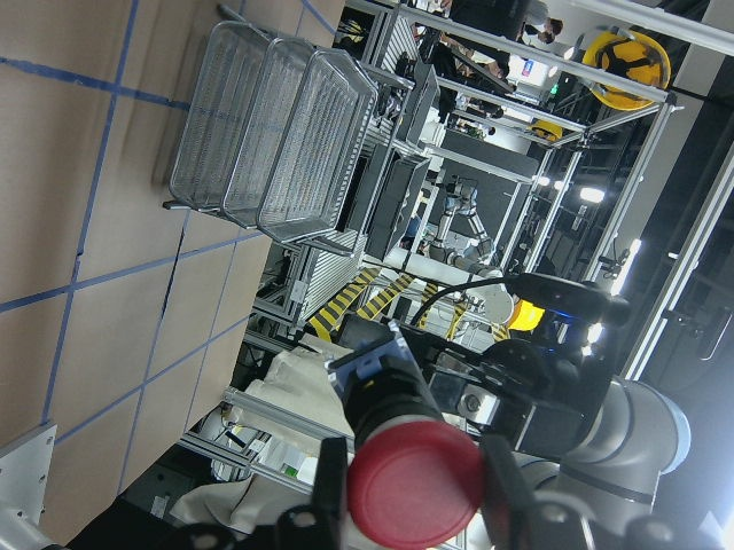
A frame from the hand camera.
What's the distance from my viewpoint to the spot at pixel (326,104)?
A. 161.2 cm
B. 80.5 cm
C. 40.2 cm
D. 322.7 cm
B.
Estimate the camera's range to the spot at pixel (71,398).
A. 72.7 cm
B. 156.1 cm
A.
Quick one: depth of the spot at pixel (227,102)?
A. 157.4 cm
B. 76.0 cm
B.
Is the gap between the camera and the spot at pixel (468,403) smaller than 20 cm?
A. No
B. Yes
A.
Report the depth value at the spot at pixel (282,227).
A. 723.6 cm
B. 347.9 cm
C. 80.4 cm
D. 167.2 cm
C.
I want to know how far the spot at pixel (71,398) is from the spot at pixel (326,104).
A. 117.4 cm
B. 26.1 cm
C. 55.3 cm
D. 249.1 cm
C.
